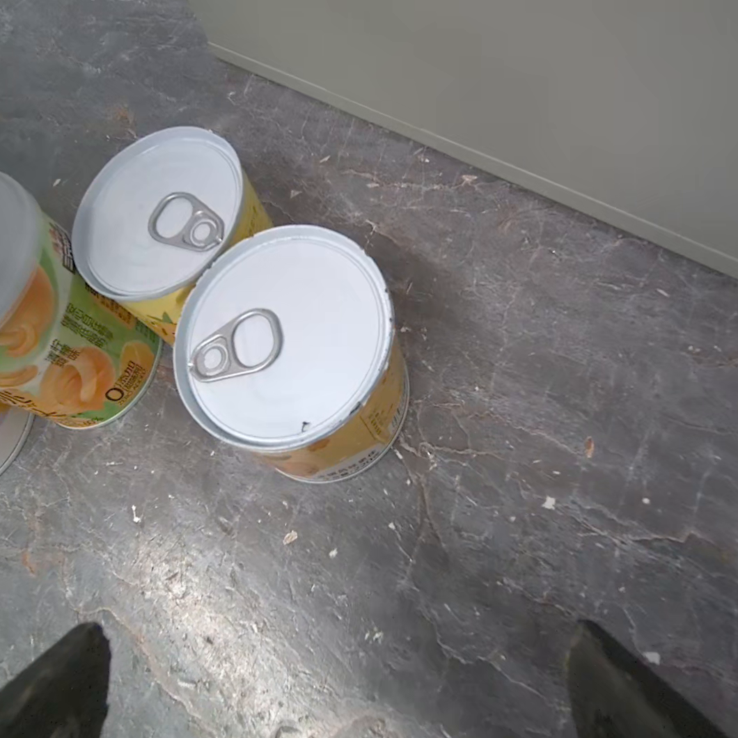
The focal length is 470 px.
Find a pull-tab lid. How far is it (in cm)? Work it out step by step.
Location: (289, 301)
Endpoints: (205, 427), (361, 249)
Apparent size = sqrt((361 - 205)^2 + (427 - 249)^2) = 237 px
Actual size: about 7.5 cm
Distance from the camera = focal length * actual size / apparent size = 470 * 7.5 / 237 = 14.9 cm
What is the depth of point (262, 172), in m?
0.260
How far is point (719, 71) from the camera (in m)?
0.131
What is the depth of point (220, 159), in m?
0.184
